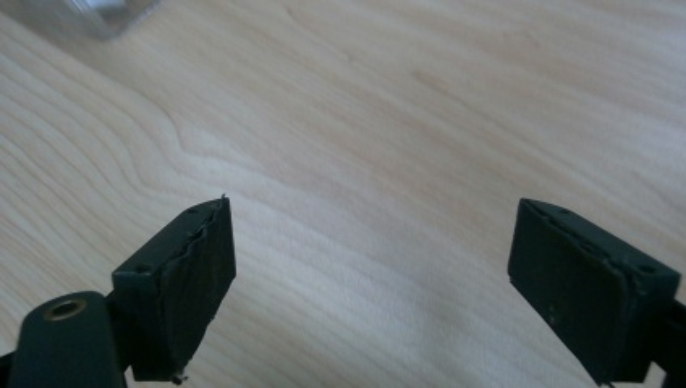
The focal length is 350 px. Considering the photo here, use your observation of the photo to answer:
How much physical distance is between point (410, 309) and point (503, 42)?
0.163 meters

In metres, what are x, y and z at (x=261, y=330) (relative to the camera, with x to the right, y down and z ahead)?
(-0.033, 0.055, 0.141)

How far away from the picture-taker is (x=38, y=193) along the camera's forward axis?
169mm

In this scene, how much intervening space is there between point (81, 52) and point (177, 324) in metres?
0.219

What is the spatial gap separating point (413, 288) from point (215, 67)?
162mm

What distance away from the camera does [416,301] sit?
14.5 centimetres

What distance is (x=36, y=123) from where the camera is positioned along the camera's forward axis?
0.188 meters

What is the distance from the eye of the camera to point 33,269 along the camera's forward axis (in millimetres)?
153

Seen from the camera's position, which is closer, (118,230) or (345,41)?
(118,230)

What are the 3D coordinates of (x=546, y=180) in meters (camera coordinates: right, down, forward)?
(0.097, -0.006, 0.167)

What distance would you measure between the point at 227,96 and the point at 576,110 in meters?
0.187

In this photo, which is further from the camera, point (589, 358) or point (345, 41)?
point (345, 41)

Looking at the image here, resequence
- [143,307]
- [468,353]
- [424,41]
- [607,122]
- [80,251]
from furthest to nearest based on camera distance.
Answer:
[424,41]
[607,122]
[80,251]
[468,353]
[143,307]

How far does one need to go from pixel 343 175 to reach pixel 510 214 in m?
0.079

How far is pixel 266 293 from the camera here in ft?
0.482

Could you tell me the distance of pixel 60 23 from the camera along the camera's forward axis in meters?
0.223

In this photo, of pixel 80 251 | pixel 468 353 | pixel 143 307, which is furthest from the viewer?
pixel 80 251

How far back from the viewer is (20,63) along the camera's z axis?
0.208m

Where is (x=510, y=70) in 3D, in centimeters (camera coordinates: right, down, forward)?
(9.4, -6.9, 19.6)

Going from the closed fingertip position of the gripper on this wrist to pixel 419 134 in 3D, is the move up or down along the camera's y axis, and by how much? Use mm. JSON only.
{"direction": "up", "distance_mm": 36}

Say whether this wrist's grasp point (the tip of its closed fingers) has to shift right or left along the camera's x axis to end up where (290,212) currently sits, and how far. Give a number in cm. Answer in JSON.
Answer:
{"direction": "left", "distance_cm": 3.3}

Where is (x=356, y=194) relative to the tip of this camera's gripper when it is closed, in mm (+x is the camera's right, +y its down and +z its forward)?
(-2, -6, 53)

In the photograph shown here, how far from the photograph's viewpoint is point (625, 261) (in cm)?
6.6

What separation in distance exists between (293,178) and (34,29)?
0.202 metres

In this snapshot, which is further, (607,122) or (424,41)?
(424,41)

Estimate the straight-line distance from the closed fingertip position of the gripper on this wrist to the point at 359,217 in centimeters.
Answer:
4.8

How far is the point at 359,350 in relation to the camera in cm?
13.7
